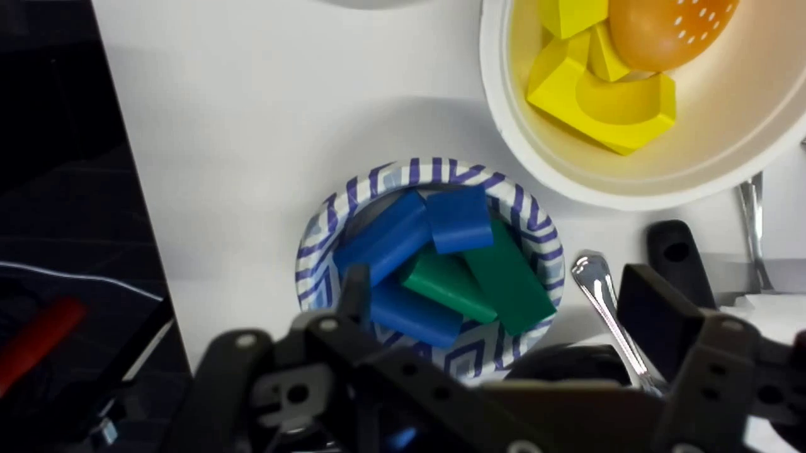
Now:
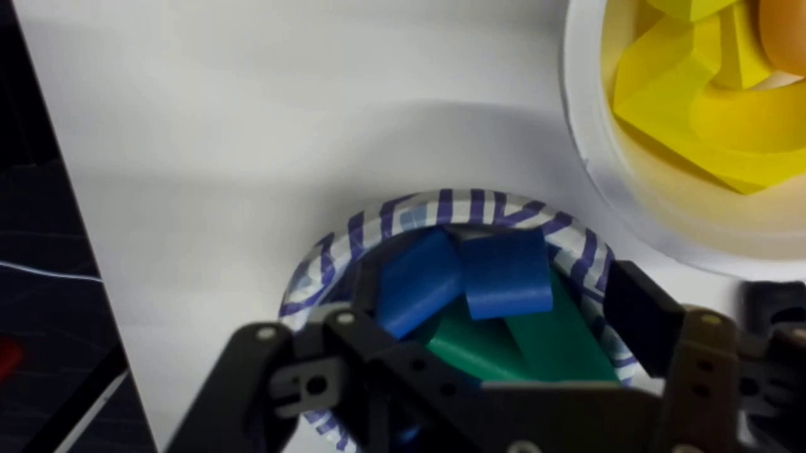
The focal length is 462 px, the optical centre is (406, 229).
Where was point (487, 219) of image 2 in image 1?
[444, 178]
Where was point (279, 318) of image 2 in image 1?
[297, 260]
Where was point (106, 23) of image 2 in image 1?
[165, 47]
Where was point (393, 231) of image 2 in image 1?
[378, 189]
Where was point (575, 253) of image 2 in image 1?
[509, 202]
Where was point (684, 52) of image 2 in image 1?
[564, 58]
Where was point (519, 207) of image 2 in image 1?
[466, 169]
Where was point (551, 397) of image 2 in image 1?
on the gripper
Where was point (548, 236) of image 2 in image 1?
[487, 190]
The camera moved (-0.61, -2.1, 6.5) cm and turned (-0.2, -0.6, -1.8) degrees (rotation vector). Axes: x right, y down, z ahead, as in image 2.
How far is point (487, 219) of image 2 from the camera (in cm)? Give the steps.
Same point in image 1: (444, 178)
Lens distortion: small
Corrected for the turn = (444, 178) rotated by (0.2, 0.6, 1.8) degrees = (451, 178)
Shift in y = 178 - 219 = -41 px
Pixels from centre = 178 - 229 = -51 px
Depth = (focal length * move down - pixels from centre * move ahead) / shift = (462 * (-2.1) - (-51) * 6.5) / (-41) = (-970.2 - (-331.5)) / (-41) = -638.7 / (-41) = 15.6 cm
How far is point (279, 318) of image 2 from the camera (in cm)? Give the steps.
Same point in image 1: (297, 260)
Lens distortion: small
Corrected for the turn = (297, 260) rotated by (0.2, 0.6, 1.8) degrees = (301, 255)
Shift in y = 255 - 318 = -63 px
Pixels from centre = 255 - 229 = 26 px
Depth = (focal length * move down - pixels from centre * move ahead) / shift = (462 * (-2.1) - 26 * 6.5) / (-63) = (-970.2 - 169) / (-63) = -1139.2 / (-63) = 18.1 cm
